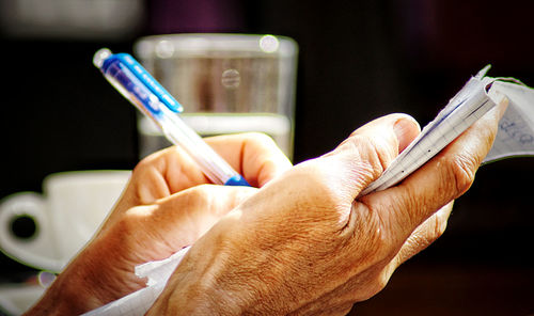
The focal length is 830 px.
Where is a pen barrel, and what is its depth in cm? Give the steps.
Pixel: (198, 149)
Opposite edges: (162, 115), (244, 184)
Span in pixels = sqrt((244 - 162)^2 + (184 - 115)^2) = 107 px
Physical span: about 5.6 cm
Depth = focal length * physical span / span in pixels = 830 * 5.6 / 107 = 43.4 cm
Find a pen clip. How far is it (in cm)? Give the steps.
Pixel: (138, 76)
Opposite edges: (97, 51), (179, 112)
Span in pixels = sqrt((179 - 97)^2 + (112 - 51)^2) = 102 px
Physical span: about 5.4 cm
Depth = focal length * physical span / span in pixels = 830 * 5.4 / 102 = 43.9 cm
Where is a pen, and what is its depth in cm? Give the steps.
Pixel: (163, 113)
Opposite edges: (100, 49), (235, 185)
Span in pixels = sqrt((235 - 100)^2 + (185 - 49)^2) = 192 px
Physical span: about 10.1 cm
Depth = focal length * physical span / span in pixels = 830 * 10.1 / 192 = 43.7 cm
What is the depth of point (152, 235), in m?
0.39
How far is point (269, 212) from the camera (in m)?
0.34
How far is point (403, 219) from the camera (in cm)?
34.9
